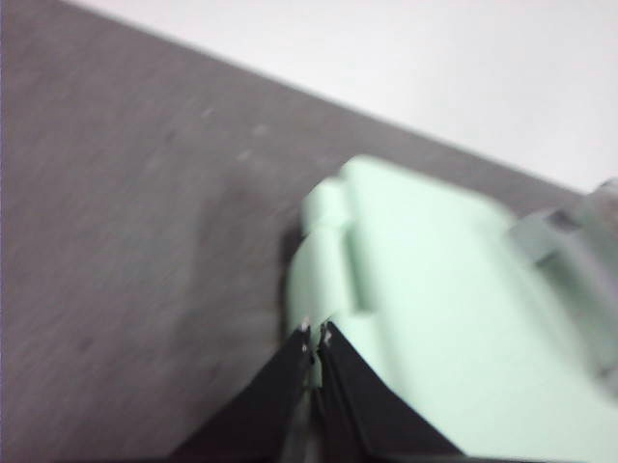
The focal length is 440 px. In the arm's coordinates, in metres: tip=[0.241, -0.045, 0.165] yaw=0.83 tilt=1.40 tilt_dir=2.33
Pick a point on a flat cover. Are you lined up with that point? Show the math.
Flat cover: pixel (435, 318)
Going straight down, the gripper lands: below the picture
Error right in the picture ≈ 0.087 m
Error up in the picture ≈ 0.087 m
Picture right, in the arm's axes = (cos(yaw), sin(yaw)) = (cos(0.83), sin(0.83)) = (0.675, 0.738)
Picture up, in the arm's axes = (-sin(yaw), cos(yaw)) = (-0.738, 0.675)
Move = error right × picture right + error up × picture up = 0.087 × (0.675, 0.738) + 0.087 × (-0.738, 0.675) = (-0.005, 0.123) m
New position = tip + move = (0.241, -0.045) + (-0.005, 0.123) = (0.236, 0.078) m
Distance to move = √((-0.005)² + 0.123²) = 0.123 m
Lined up (within 0.02 m)? 0.123 ≥ 0.02, so no
